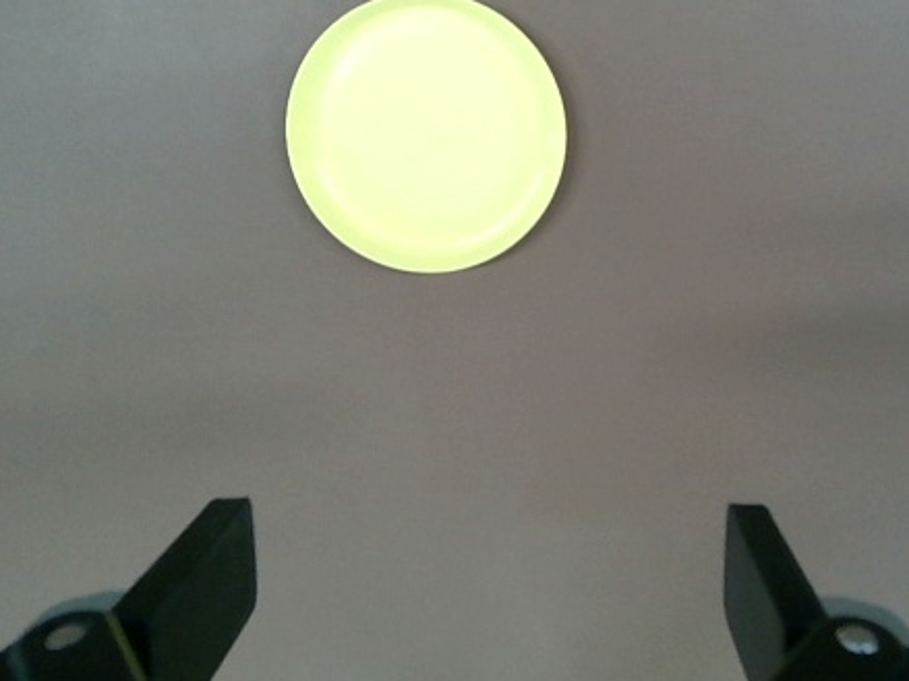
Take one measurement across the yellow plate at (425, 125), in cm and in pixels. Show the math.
Real size: about 18.4 cm
Edge pixels: (286, 132), (566, 132)
Apparent size = 566 - 286 = 280 px
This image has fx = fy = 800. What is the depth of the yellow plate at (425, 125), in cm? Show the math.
Distance from the camera = focal length * real size / apparent size = 800 * 18.4 / 280 = 52.6 cm
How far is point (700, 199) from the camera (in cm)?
54.3
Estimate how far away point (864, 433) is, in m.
0.57
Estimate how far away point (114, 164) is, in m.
0.55
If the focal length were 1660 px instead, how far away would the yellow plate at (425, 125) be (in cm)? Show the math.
Distance from the camera = focal length * real size / apparent size = 1660 * 18.4 / 280 = 109.1 cm
